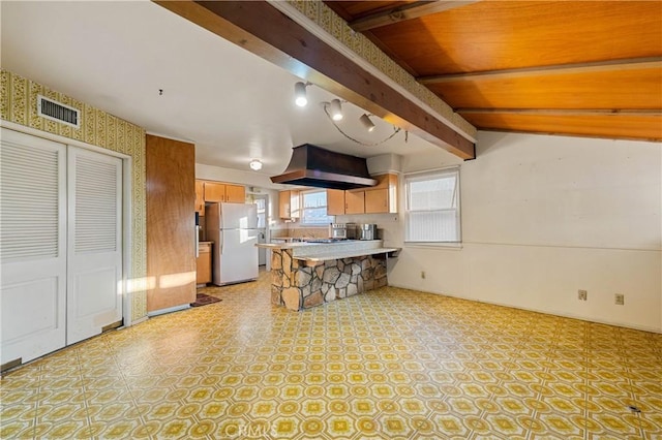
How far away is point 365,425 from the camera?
70.6 inches

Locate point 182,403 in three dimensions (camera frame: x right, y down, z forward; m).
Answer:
(-1.04, 1.29, 2.02)

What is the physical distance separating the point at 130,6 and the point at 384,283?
515cm

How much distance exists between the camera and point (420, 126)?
2.80m

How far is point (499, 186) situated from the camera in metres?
4.27

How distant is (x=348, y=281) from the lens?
489 cm

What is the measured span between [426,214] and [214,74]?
3.98m

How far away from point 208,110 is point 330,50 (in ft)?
6.05

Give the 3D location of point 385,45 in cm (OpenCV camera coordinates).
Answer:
(40, -127, 211)

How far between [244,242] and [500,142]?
4963 millimetres

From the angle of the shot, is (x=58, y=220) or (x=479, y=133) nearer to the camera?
(x=58, y=220)

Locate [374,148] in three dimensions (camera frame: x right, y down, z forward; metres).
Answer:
(0.73, -1.20, 4.82)

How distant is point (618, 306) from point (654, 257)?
0.67 metres

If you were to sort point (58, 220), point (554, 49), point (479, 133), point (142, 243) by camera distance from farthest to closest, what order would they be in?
point (479, 133), point (142, 243), point (58, 220), point (554, 49)

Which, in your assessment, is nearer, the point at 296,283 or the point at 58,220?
the point at 58,220

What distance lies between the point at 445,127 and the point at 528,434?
295cm

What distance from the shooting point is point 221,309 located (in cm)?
421

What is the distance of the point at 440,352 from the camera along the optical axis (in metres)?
2.77

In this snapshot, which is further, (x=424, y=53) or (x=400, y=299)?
(x=400, y=299)

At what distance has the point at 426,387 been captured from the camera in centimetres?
219

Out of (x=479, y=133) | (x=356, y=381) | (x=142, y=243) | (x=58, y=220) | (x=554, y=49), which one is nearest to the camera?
(x=554, y=49)

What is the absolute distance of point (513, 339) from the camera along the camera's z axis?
3061mm

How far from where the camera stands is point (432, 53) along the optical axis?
2098 millimetres
